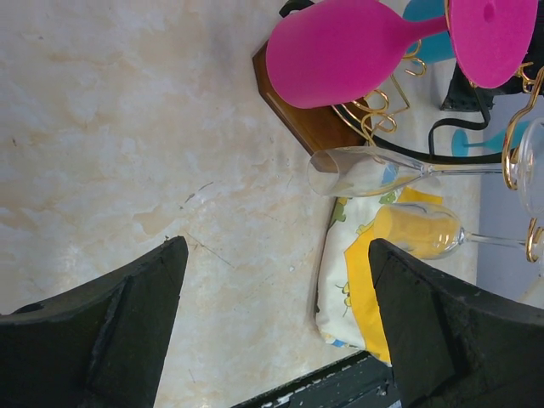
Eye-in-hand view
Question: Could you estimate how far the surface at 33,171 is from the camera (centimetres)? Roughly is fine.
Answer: 28 centimeters.

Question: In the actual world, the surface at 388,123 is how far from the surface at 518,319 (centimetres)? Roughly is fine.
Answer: 55 centimeters.

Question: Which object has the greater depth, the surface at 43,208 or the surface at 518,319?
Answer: The surface at 43,208.

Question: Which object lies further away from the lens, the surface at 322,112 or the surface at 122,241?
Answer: The surface at 322,112.

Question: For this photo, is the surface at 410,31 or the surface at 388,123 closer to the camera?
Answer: The surface at 410,31.

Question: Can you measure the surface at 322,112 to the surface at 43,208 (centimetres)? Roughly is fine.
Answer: 34 centimeters.

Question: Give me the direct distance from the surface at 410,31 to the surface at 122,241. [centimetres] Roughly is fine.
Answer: 30 centimeters.

